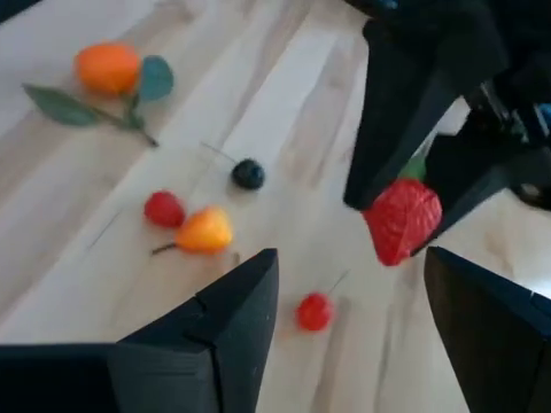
Question: Looking at the picture, what's the actual width of one of the loose berries? Tell me briefly.
Answer: About 2.6 cm across.

